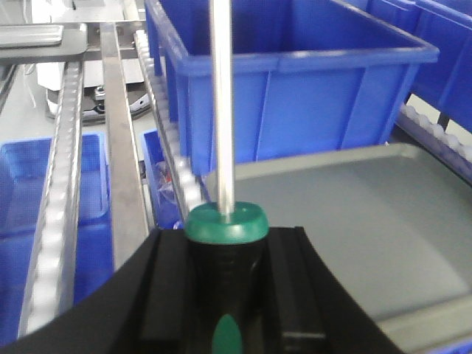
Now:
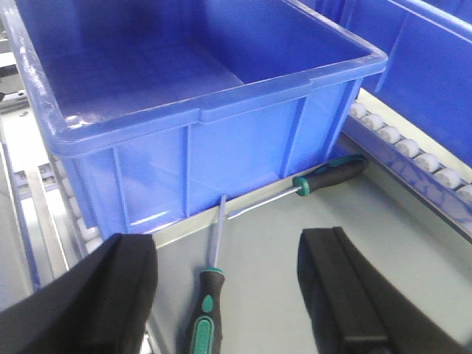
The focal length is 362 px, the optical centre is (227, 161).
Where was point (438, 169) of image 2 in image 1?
out of view
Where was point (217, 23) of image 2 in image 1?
[302, 39]
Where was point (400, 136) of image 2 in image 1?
[459, 144]
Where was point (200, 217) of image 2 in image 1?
[267, 165]
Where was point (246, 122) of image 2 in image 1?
[313, 84]
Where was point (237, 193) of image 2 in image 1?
[300, 153]
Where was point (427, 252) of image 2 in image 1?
[463, 219]
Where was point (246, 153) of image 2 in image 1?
[310, 114]
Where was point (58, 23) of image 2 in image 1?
[178, 29]
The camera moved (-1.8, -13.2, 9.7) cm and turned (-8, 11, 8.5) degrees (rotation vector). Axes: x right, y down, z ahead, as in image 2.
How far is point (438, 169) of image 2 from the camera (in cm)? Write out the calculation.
Match in image 1: out of view, so can't triangulate
Depth ≈ 53.6 cm
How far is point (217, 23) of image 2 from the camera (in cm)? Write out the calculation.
Match in image 1: (302, 39)
Lens distortion: small
With the camera's turn undone = (302, 39) rotated by (8, -11, -8.5) degrees = (211, -23)
Shift in y = -23 - 23 = -46 px
Pixels from centre = -23 - 161 = -184 px
Depth = (focal length * move down - pixels from centre * move ahead) / shift = (362 * (-13.2) - (-184) * 9.7) / (-46) = (-4778.4 - (-1784.8)) / (-46) = -2993.6 / (-46) = 65.1 cm
